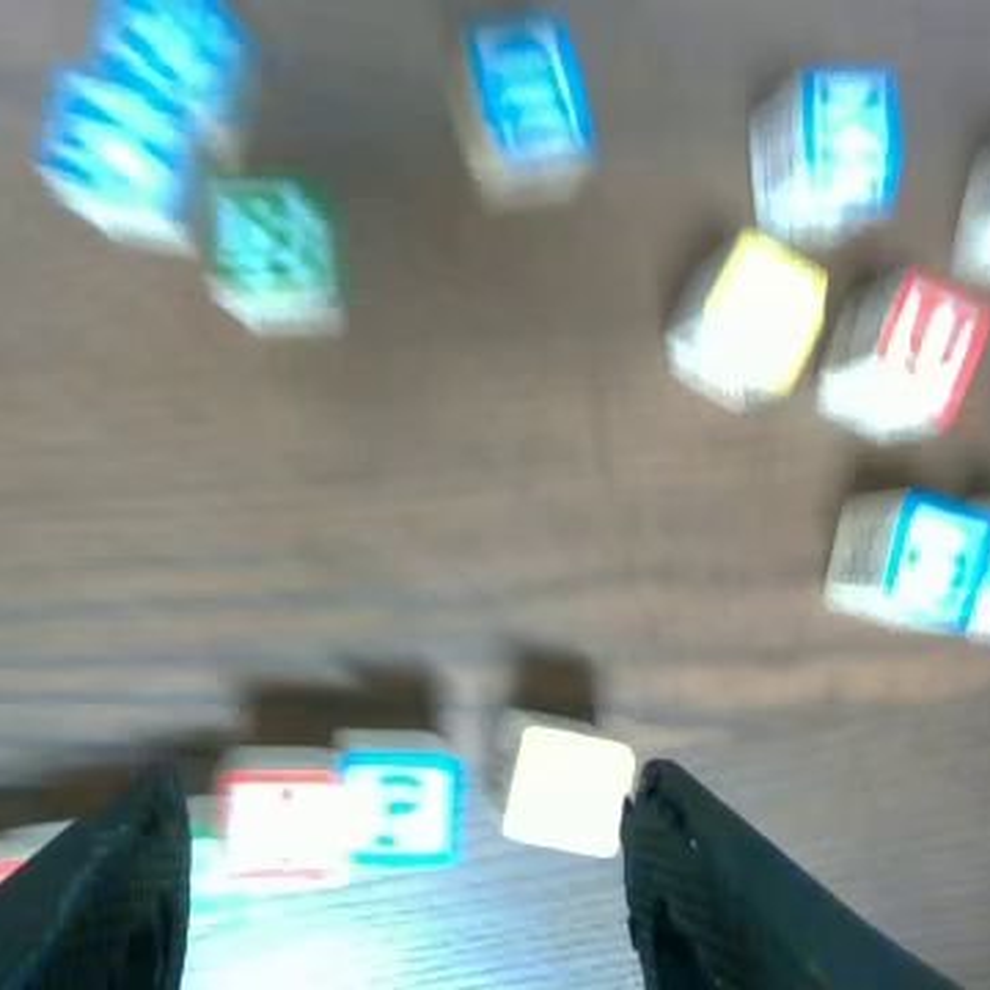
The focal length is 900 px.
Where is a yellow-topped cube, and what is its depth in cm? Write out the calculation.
Location: (743, 328)
Opposite edges: (709, 394), (789, 250)
Span in pixels = sqrt((789 - 709)**2 + (394 - 250)**2) = 165 px
True span ~ 5.0 cm
Depth = focal length * true span / span in pixels = 900 * 5.0 / 165 = 27.3 cm
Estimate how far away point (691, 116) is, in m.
0.29
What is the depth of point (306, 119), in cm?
27.7
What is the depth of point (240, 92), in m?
0.28
